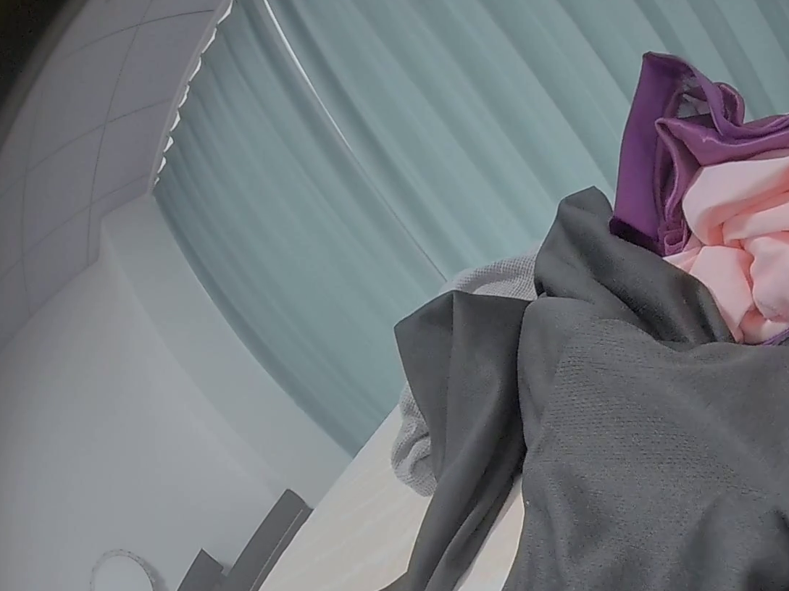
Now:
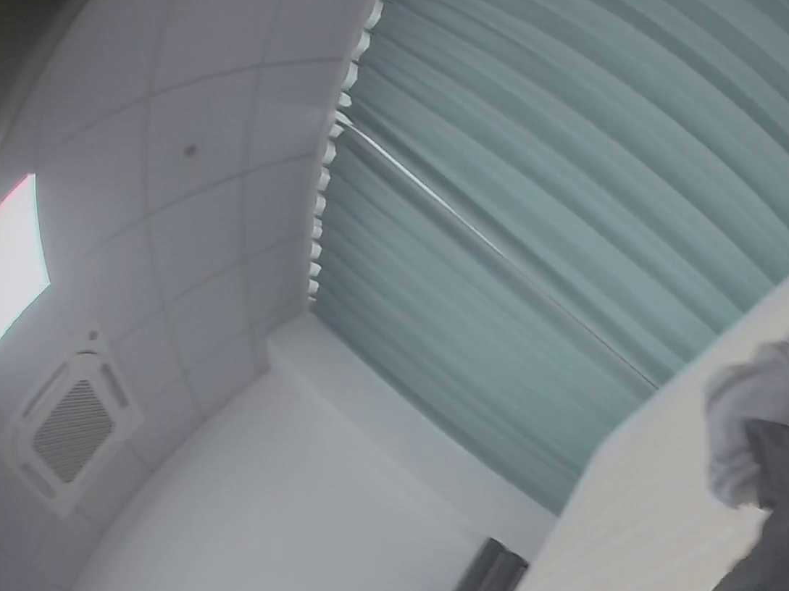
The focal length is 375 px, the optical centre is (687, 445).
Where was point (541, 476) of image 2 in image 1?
[350, 419]
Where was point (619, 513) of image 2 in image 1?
[367, 479]
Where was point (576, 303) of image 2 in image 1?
[415, 221]
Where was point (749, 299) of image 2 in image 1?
hidden
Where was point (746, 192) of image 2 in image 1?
hidden
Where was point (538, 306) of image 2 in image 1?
[373, 218]
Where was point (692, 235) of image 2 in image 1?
[561, 166]
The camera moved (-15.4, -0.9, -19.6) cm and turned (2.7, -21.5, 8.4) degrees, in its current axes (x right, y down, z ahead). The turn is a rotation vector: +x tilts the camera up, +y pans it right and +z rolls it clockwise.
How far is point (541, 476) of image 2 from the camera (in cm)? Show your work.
Match in image 1: (350, 419)
Lens distortion: too large to triangulate
Depth ≈ 269.3 cm
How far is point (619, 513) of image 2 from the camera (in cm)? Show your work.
Match in image 1: (367, 479)
Lens distortion: too large to triangulate
Depth ≈ 92.1 cm
